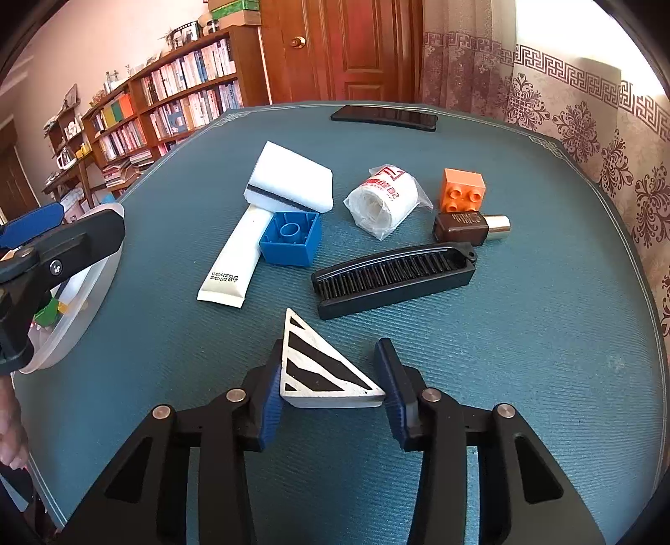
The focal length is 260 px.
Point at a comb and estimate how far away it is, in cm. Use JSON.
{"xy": [398, 275], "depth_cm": 14.0}
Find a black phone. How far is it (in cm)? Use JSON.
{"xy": [364, 114], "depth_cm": 34.1}
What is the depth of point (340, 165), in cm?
24.9
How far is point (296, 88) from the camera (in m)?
1.043
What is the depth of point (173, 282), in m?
0.171
